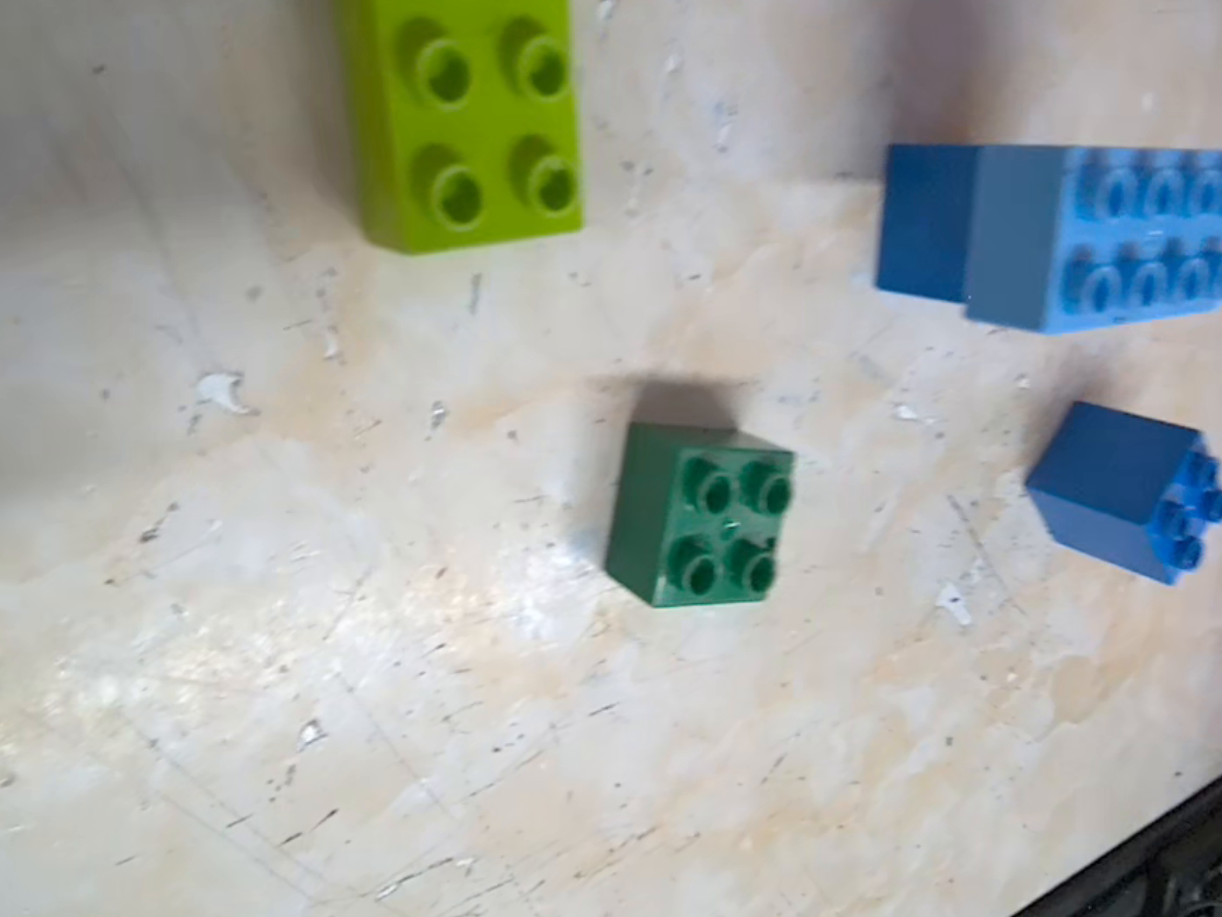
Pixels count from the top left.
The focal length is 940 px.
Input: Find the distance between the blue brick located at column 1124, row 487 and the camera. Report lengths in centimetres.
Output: 27 cm
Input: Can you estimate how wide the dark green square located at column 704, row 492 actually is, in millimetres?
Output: 35 mm
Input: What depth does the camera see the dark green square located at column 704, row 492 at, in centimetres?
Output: 19 cm
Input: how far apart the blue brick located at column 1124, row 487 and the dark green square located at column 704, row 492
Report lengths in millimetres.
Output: 147 mm
